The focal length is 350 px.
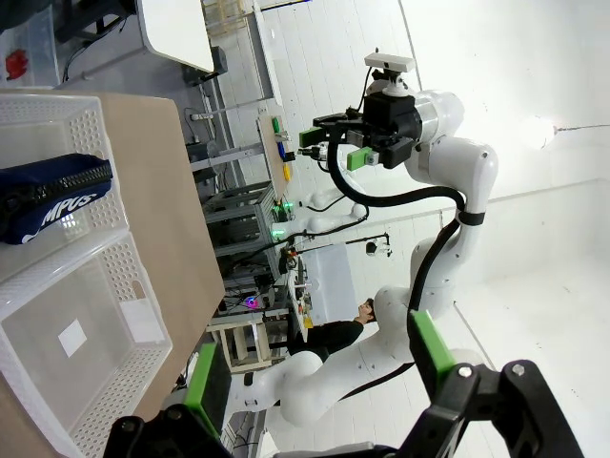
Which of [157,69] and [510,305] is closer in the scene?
[157,69]

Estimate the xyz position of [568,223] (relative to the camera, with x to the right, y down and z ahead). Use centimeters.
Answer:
(334.4, -15.8, 335.4)

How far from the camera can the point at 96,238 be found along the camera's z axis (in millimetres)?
439

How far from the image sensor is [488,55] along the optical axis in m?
2.855

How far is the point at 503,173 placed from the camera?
3276 millimetres

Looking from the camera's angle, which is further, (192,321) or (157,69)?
(157,69)

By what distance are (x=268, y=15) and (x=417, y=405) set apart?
152.94 inches

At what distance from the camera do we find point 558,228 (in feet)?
11.144

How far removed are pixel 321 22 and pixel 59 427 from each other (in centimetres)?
358.2

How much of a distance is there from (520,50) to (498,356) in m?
3.133

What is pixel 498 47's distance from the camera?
280.2cm

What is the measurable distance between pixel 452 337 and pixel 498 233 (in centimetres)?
134.5

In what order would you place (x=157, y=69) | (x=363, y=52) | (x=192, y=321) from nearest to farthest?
(x=192, y=321) < (x=157, y=69) < (x=363, y=52)

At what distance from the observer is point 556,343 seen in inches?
98.12

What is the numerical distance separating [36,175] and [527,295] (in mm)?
4203

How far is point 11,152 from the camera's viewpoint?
12.95 inches

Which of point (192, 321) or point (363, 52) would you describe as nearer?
point (192, 321)

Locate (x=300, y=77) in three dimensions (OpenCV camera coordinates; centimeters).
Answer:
(2.5, -157.1, 318.4)

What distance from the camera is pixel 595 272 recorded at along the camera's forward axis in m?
3.079

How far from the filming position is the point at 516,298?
10.827ft

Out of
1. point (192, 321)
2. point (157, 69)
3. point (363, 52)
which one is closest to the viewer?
point (192, 321)

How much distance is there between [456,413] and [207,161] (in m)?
2.227

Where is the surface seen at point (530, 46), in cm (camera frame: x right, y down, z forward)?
(250.9, -205.3, 272.4)
